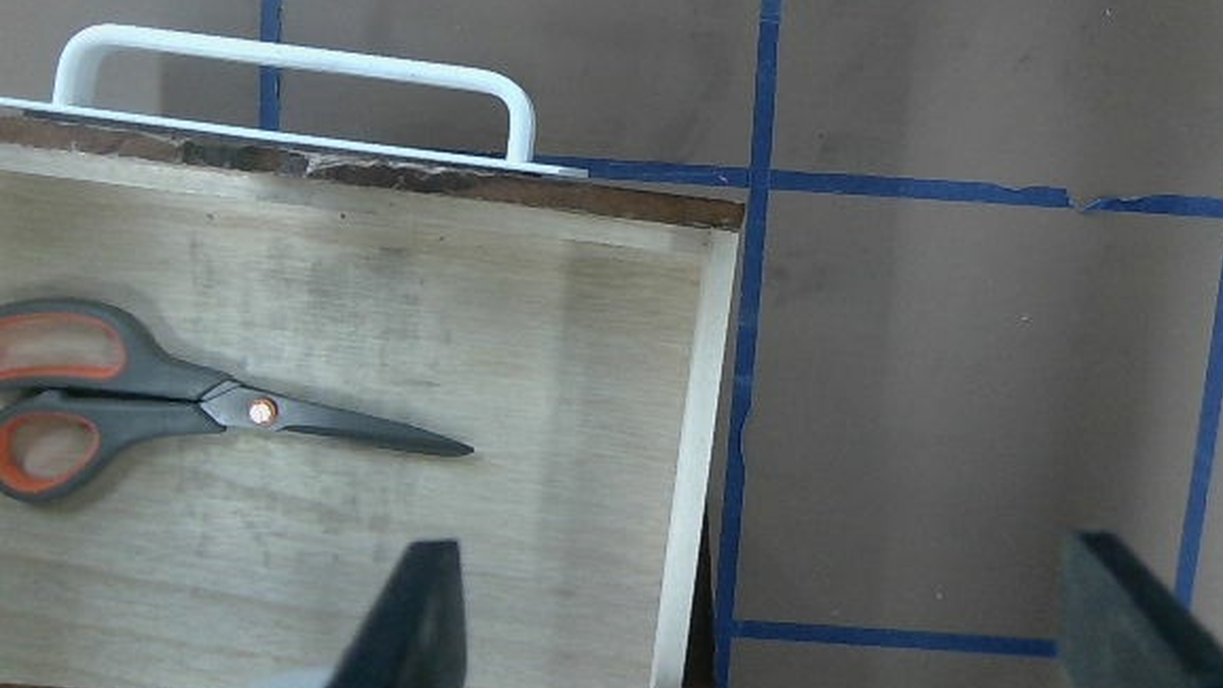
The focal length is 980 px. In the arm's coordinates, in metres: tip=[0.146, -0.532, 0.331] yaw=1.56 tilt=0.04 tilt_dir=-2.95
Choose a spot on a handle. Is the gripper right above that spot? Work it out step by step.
Handle: pixel (58, 437)
Where the gripper would land: (724, 329)
Offset right in the image ≈ -0.257 m
Offset up in the image ≈ -0.042 m
Image right, in the arm's axes = (cos(yaw), sin(yaw)) = (cos(1.56), sin(1.56)) = (0.011, 1.000)
Image up, in the arm's axes = (-sin(yaw), cos(yaw)) = (-1.000, 0.011)
Move = offset right × image right + offset up × image up = -0.257 × (0.011, 1.000) + (-0.042) × (-1.000, 0.011) = (0.039, -0.257) m
New position = tip + move = (0.146, -0.532) + (0.039, -0.257) = (0.185, -0.789) m
Length of the move = √(0.039² + (-0.257)²) = 0.260 m
Lined up (within 0.02 m)? 0.260 ≥ 0.02, so no
